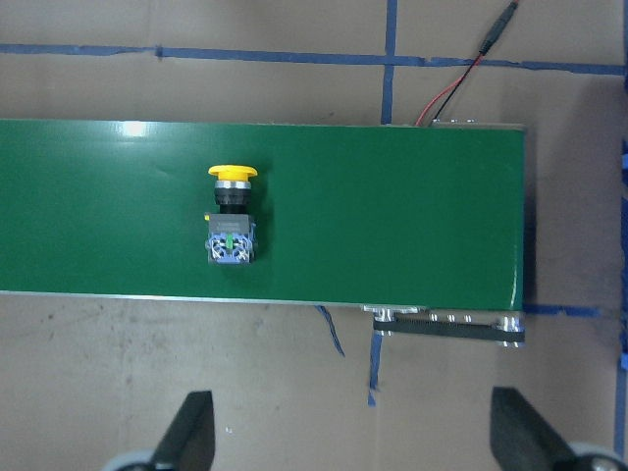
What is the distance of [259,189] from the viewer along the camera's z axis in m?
0.39

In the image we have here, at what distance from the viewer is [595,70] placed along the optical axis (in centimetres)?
45.1

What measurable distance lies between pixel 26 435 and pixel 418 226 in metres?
0.44

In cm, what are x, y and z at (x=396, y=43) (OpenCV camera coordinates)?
(8.1, -19.3, 45.9)

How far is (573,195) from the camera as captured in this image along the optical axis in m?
0.45

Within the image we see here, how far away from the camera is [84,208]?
392 millimetres

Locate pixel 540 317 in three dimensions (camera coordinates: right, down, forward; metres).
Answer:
(0.218, 0.080, 0.444)

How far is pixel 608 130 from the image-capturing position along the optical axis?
44.8 centimetres

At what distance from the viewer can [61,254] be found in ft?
1.28

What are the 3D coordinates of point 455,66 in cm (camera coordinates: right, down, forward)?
(14.0, -16.9, 45.6)

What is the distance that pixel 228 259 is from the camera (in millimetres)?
372

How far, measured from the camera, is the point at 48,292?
0.39 metres

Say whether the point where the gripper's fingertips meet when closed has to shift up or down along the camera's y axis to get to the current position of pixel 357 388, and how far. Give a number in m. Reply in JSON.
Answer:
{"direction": "down", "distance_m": 0.092}

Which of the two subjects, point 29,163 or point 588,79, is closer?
point 29,163

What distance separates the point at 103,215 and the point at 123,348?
0.15 m

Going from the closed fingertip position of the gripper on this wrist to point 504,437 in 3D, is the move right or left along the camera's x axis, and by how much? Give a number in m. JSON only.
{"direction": "right", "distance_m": 0.044}

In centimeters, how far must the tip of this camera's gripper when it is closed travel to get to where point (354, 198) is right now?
24.2

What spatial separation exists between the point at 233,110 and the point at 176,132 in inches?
3.49

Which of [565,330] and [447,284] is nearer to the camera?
[447,284]

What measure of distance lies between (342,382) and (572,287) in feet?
0.80

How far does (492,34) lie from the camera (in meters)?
0.45

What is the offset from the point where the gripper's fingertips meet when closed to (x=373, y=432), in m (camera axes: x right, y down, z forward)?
(0.044, 0.135, 0.286)

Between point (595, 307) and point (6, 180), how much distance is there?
55.6 centimetres

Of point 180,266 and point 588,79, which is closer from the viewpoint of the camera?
point 180,266

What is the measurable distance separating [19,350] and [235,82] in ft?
1.15
